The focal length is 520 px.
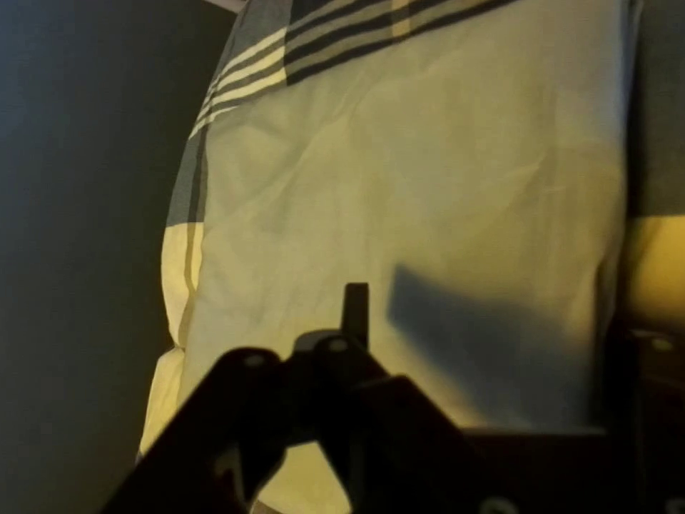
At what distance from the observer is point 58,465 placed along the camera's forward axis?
1348 mm

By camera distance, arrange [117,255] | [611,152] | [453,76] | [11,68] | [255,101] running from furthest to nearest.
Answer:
[117,255], [11,68], [255,101], [453,76], [611,152]

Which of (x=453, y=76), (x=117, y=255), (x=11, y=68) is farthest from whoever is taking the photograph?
(x=117, y=255)

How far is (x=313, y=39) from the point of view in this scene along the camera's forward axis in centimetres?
24.8

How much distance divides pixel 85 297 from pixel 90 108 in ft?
1.519

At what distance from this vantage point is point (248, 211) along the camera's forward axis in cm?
24.8

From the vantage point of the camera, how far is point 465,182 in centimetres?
15.5

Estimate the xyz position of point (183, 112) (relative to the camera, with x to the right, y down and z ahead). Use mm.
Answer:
(-429, -392, 1442)

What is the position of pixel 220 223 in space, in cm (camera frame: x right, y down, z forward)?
(-6.0, -1.7, 26.4)

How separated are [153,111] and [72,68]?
0.657 ft

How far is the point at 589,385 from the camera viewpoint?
12.2 cm

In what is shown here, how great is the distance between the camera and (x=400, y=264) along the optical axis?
6.85 inches

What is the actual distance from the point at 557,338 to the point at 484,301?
24 mm

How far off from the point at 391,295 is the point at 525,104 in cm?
7.3

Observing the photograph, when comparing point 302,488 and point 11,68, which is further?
point 11,68

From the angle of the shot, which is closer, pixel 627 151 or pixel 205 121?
pixel 627 151

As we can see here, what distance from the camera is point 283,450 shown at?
119 mm

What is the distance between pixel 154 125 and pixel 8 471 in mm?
915

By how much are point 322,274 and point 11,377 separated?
1332mm

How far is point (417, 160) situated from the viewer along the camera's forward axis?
0.569ft

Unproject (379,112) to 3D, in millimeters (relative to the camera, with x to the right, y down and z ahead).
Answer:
(14, -53, 192)

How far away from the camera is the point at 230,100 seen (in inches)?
11.90
